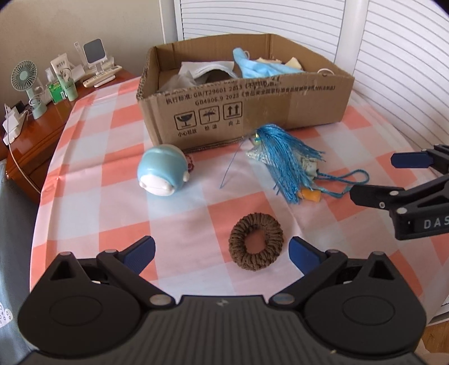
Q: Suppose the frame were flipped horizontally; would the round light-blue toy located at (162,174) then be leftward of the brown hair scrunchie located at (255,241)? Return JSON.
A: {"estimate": "no"}
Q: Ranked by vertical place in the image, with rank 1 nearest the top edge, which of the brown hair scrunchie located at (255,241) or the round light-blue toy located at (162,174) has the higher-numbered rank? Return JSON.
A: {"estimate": "the brown hair scrunchie"}
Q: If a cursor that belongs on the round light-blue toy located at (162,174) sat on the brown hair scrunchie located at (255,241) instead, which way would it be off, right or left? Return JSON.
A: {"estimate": "right"}
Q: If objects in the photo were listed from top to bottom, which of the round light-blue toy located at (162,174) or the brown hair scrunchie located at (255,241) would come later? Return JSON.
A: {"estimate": "the brown hair scrunchie"}
